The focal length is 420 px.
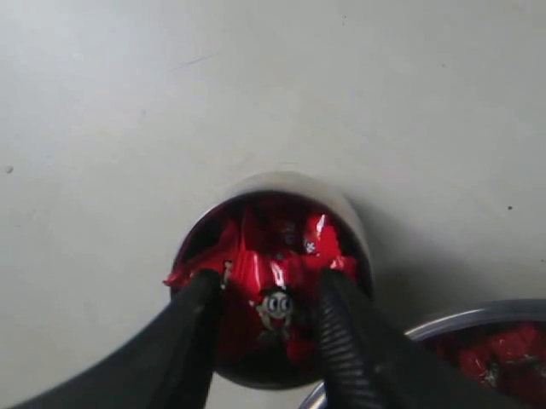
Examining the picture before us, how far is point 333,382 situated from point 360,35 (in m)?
0.160

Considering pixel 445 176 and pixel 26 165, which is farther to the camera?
pixel 26 165

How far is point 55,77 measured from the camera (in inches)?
8.72

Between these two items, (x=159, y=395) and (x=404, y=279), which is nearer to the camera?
(x=159, y=395)

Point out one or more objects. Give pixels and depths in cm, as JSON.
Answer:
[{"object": "red candies", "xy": [273, 308], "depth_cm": 12.8}]

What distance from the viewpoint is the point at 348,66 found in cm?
20.5

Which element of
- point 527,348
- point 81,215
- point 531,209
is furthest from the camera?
point 81,215

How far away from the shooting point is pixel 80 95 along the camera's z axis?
221mm

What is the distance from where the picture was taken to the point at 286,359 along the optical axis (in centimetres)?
14.2

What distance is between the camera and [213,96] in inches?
8.38

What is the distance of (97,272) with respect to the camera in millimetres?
226

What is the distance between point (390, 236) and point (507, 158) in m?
0.065

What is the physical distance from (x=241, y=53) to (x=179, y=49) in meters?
0.032

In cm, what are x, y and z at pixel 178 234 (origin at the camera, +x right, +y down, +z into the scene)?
(-4.8, 2.5, 22.0)

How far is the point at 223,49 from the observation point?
211 millimetres

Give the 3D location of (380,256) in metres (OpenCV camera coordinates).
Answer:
(0.054, 0.035, 0.209)

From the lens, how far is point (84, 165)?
0.223 meters

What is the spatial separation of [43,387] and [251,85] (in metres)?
0.200
